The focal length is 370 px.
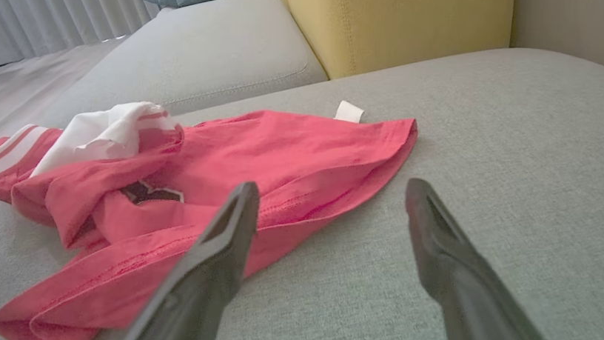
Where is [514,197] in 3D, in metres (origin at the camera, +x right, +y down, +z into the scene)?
(0.137, 0.018, 0.226)

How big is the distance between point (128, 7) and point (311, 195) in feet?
12.92

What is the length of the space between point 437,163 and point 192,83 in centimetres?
51.6

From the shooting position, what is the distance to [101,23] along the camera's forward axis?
11.529ft

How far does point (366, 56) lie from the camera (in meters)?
0.59

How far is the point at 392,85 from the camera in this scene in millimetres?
409

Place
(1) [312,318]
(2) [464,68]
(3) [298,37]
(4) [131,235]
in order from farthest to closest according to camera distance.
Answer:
(3) [298,37], (2) [464,68], (4) [131,235], (1) [312,318]

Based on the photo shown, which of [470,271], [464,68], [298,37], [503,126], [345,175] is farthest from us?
[298,37]

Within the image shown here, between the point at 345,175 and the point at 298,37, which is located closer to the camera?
the point at 345,175

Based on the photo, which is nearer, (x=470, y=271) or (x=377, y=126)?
(x=470, y=271)

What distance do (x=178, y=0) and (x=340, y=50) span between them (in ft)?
4.01

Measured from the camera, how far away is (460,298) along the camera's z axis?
2.78 inches

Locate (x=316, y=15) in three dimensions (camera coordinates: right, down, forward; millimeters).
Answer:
(28, -292, 685)

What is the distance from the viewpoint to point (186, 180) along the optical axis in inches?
11.39

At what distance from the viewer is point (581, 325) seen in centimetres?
16.0

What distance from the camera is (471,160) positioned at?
0.26 metres

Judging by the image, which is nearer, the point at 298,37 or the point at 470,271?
the point at 470,271

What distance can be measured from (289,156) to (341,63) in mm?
380

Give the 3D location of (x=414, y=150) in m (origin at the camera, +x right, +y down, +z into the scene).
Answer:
(0.090, -0.015, 0.286)

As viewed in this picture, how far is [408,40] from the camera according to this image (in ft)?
1.88

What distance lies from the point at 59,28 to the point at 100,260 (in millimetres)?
4163

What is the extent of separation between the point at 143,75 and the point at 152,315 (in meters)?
0.73

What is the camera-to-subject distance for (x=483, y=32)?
0.58 meters
